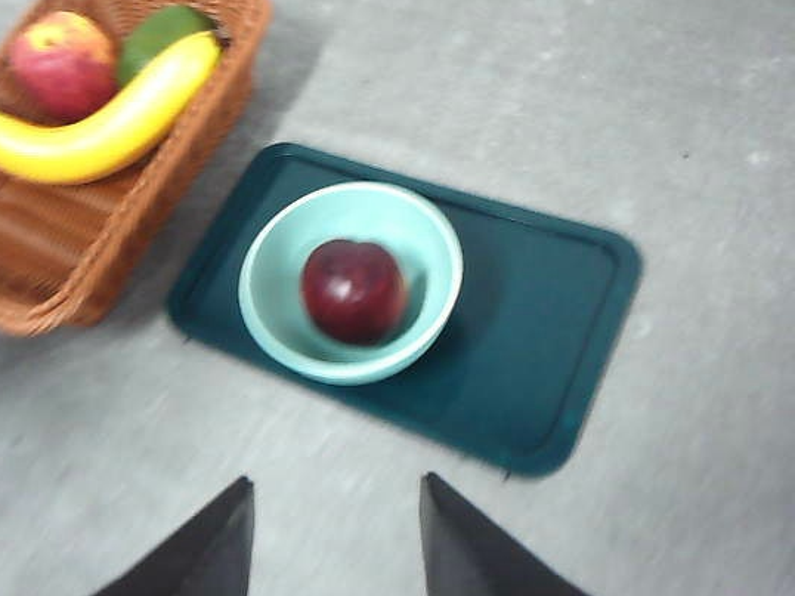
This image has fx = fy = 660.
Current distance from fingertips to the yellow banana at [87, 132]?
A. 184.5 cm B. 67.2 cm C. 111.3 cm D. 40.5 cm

D

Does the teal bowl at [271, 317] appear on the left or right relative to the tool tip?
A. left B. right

A

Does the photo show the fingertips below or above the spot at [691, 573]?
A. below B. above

B

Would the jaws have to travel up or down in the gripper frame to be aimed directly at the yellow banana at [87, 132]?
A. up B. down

A

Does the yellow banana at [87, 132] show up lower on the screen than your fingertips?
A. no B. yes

A

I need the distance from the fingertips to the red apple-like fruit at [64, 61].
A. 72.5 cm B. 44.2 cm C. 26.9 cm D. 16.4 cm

B

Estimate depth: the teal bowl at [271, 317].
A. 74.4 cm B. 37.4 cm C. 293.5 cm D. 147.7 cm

B

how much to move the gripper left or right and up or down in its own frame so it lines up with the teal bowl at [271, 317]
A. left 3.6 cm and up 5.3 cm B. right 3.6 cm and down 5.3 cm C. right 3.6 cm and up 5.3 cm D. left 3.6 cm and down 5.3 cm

D

